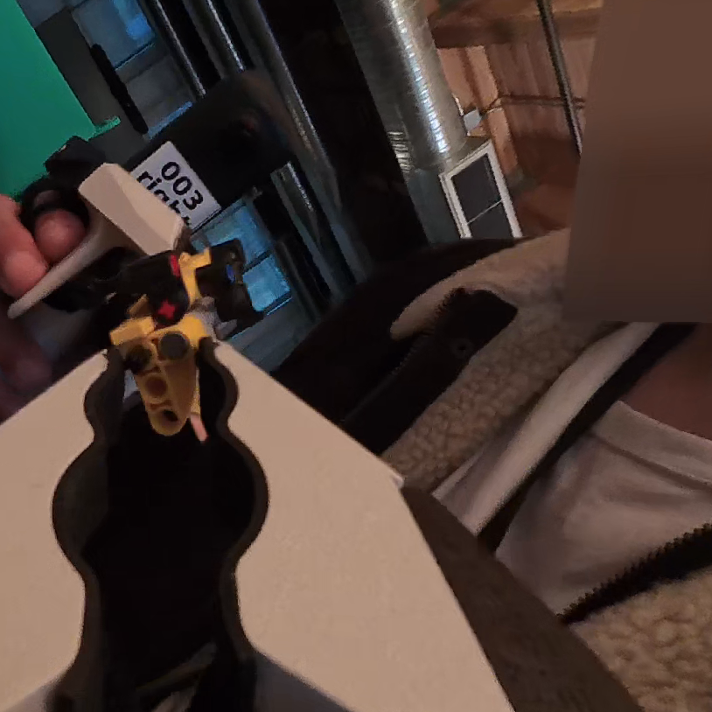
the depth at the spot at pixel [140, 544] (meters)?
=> 0.374 m
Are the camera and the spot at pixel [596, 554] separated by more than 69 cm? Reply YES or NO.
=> NO
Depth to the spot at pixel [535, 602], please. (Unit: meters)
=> 0.085 m
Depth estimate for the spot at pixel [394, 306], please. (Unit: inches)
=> 16.4 in
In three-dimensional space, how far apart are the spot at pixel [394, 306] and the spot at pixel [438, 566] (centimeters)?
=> 33.4 cm
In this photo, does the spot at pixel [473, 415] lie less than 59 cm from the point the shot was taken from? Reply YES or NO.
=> YES
